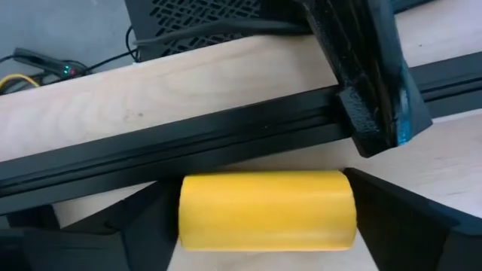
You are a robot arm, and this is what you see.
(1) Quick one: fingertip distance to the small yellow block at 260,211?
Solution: 0.030 m
